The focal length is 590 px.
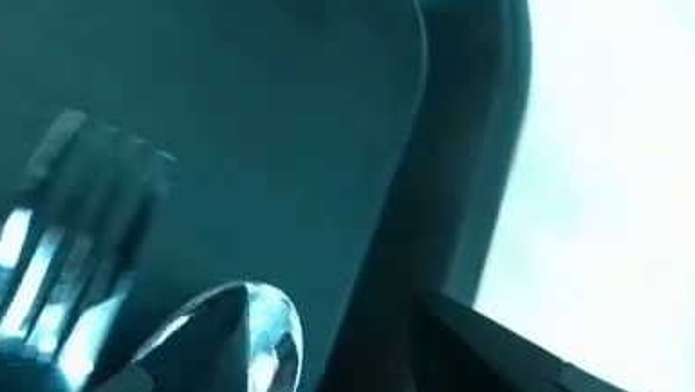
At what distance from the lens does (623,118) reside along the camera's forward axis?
21.8 centimetres

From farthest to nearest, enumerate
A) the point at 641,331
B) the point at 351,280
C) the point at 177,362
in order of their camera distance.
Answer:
1. the point at 641,331
2. the point at 351,280
3. the point at 177,362

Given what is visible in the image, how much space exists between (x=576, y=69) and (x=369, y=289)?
0.117 m

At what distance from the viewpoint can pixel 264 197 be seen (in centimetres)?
13.7

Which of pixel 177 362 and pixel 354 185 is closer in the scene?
pixel 177 362

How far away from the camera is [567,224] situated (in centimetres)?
19.3

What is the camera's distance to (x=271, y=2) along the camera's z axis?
148 mm

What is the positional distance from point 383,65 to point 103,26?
74 mm

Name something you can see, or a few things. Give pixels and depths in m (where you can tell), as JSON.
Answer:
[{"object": "spoon", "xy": [251, 356]}, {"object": "fork", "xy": [56, 252], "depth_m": 0.108}]

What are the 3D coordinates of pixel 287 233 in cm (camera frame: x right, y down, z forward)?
(-1.5, 0.9, 13.8)

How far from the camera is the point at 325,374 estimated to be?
0.446ft

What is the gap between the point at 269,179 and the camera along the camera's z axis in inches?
5.45

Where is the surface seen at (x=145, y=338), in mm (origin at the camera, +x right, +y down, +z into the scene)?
(-42, 30, 116)

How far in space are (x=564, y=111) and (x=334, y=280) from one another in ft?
0.346

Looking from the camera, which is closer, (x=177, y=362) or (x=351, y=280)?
(x=177, y=362)

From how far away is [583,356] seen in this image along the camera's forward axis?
186mm

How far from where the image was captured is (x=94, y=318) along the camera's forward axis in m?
0.110

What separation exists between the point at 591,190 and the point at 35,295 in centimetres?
17.0
